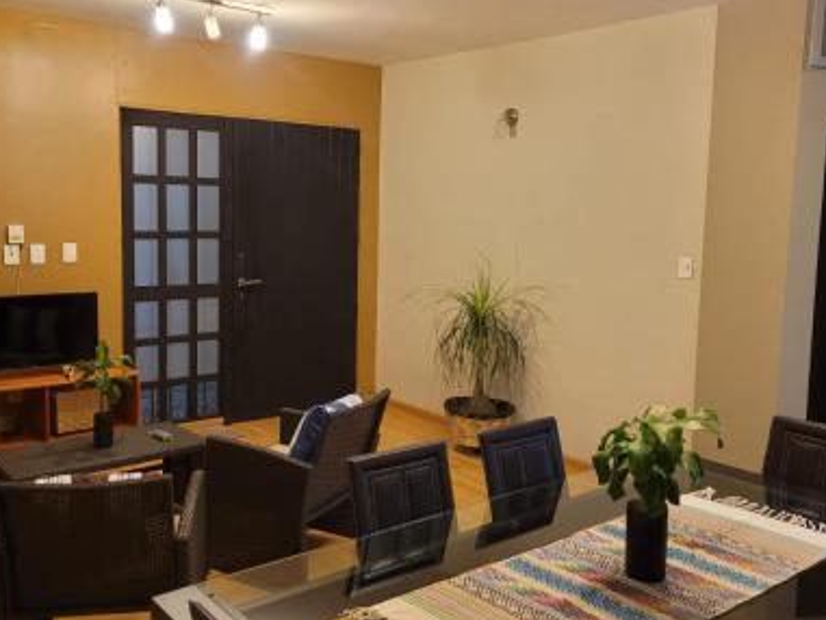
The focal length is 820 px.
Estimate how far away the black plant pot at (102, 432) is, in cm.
380.7
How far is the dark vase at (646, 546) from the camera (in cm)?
194.2
